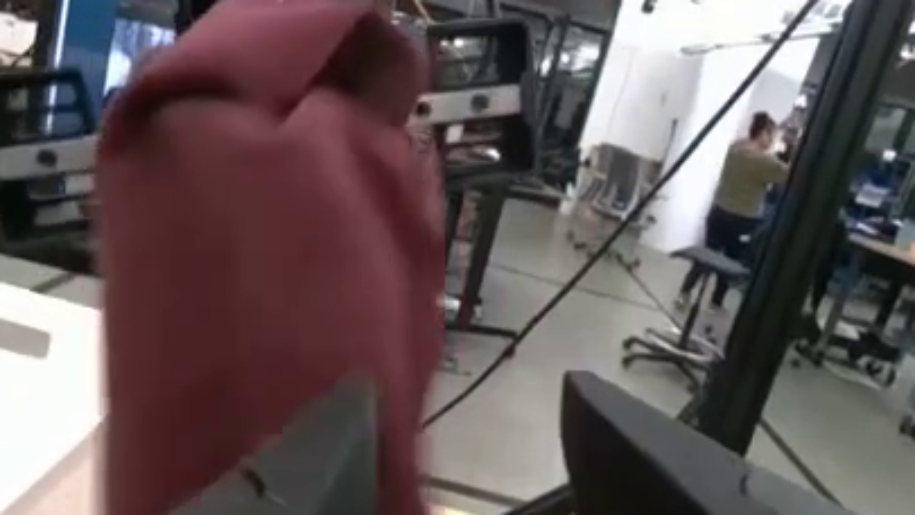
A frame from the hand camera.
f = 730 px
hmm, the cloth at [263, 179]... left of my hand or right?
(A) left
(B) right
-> A
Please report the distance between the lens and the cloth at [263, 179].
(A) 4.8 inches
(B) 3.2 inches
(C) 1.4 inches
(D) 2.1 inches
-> A
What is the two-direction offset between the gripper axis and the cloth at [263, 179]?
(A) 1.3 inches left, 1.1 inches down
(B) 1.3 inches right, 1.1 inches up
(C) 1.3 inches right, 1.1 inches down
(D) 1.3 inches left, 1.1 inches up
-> D
